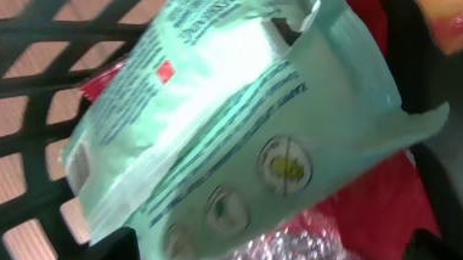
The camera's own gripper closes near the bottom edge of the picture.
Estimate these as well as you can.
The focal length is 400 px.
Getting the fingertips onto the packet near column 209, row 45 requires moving 0.014 metres to the left, 0.044 metres up and 0.024 metres forward.
